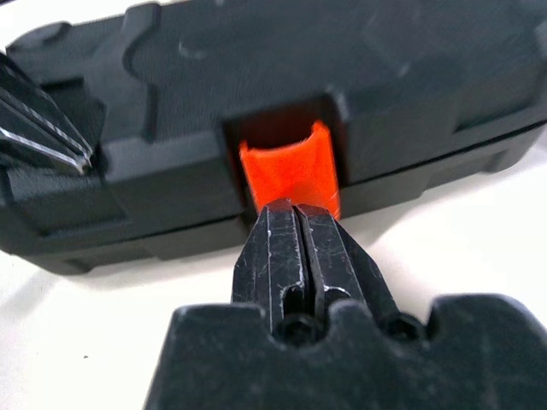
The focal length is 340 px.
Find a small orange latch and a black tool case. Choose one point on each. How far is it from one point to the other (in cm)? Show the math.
Small orange latch: pixel (297, 171), depth: about 10.7 cm
Black tool case: pixel (426, 89), depth: about 10.1 cm
Gap across the image: about 4.5 cm
Depth gap = 10.7 - 10.1 = 0.6 cm
Total distance = sqrt(gap across the image^2 + depth gap^2) = sqrt(4.5^2 + 0.6^2) = 4.5 cm
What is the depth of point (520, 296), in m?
0.116
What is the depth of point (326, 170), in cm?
11.0
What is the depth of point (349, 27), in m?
0.121
